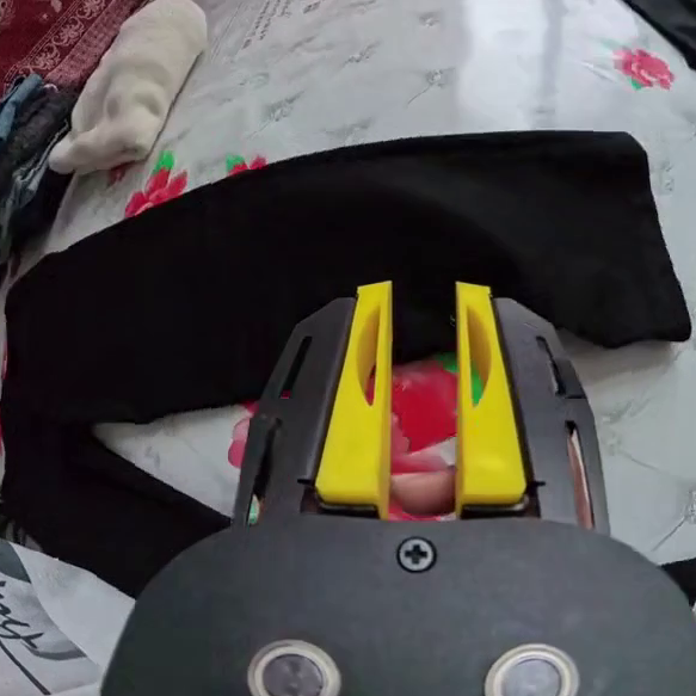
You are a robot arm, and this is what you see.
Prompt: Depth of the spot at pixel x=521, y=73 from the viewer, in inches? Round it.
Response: Looks like 9 in.

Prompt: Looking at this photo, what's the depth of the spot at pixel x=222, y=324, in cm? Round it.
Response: It's 31 cm away.

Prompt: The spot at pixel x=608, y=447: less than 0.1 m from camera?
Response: No

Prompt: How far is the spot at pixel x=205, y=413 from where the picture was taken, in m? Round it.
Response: Around 0.32 m.

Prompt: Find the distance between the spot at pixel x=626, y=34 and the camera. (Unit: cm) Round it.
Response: Close to 19 cm.

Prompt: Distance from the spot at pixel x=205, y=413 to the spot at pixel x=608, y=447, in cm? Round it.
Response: roughly 35 cm

